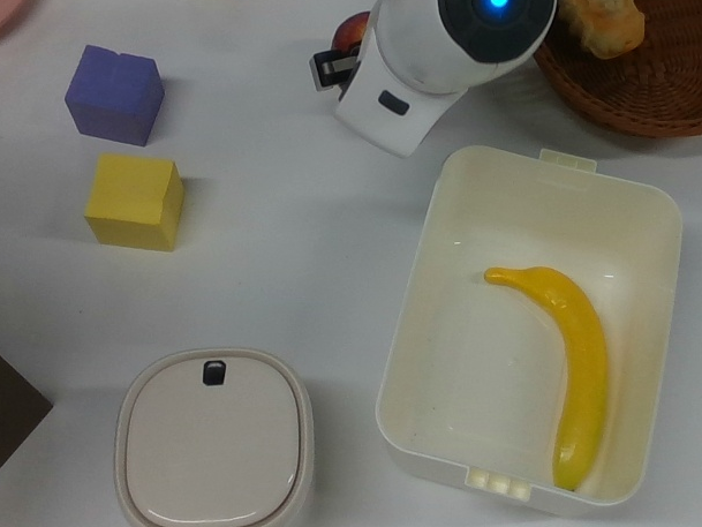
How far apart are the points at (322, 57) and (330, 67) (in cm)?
1.0
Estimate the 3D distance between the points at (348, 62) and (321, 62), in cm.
2.2
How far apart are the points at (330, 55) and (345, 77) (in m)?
0.053
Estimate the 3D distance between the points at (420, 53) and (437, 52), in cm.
2.3
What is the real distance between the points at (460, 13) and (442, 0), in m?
0.012
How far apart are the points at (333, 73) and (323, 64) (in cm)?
1.1
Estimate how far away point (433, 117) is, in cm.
71.0
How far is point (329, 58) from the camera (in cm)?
80.3
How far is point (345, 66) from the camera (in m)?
0.803
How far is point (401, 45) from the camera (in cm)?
63.2
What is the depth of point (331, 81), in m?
0.802
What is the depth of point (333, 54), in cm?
81.4
